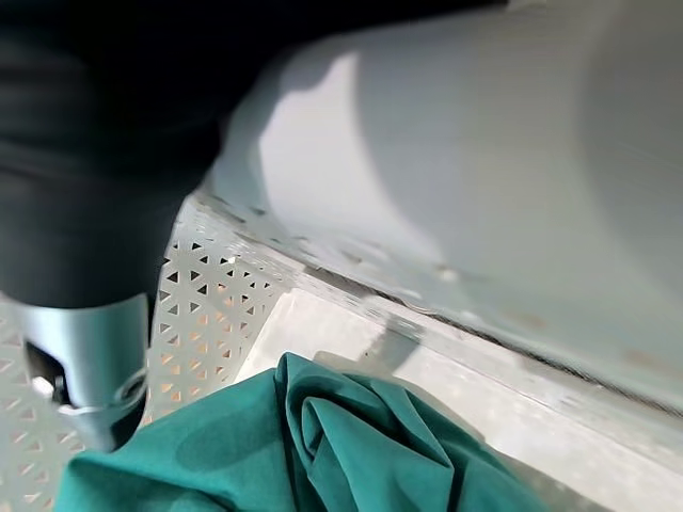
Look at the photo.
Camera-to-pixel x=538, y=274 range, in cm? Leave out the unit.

6.3

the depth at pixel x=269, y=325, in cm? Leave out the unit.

29.8

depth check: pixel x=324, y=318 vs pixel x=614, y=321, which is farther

pixel x=324, y=318

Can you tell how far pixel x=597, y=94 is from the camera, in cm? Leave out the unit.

3.8

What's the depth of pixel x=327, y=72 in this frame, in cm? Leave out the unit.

5.0

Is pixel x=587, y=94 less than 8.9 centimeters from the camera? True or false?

True

